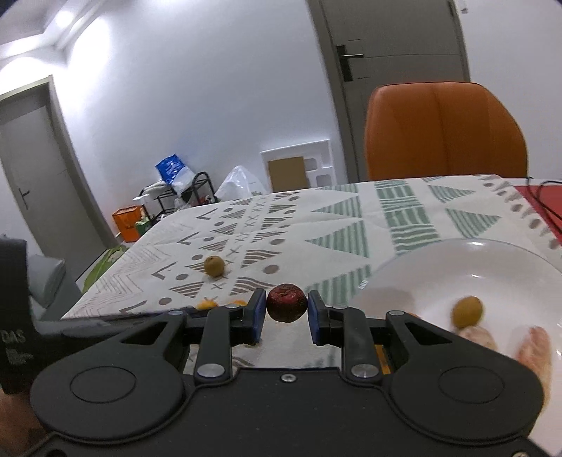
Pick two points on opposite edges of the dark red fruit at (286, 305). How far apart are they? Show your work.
Physical size: about 1.9 cm
Endpoints: (286, 283), (286, 322)
Size in pixels = 322 - 283 = 39 px
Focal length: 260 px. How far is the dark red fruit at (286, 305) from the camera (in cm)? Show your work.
Distance = focal length * physical size / size in pixels = 260 * 1.9 / 39 = 12.7 cm
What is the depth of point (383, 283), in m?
0.192
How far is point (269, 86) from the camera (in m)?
1.432
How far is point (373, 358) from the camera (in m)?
0.061
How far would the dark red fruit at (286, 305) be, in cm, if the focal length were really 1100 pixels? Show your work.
Distance = focal length * physical size / size in pixels = 1100 * 1.9 / 39 = 53.6 cm
